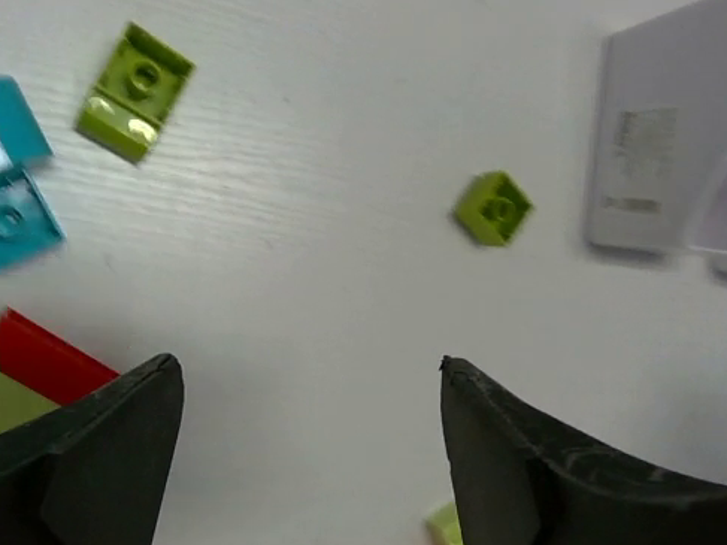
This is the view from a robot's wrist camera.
**Question:** If the photo is flipped horizontally, on which side of the green lego located at column 130, row 100 would the small lime brick located at column 442, row 523 appear: left or right?
**Answer:** left

**Question:** Sweeping across the picture rightward, which of the green lego located at column 130, row 100 or the small lime brick located at column 442, row 523 gets touched first?
**Answer:** the green lego

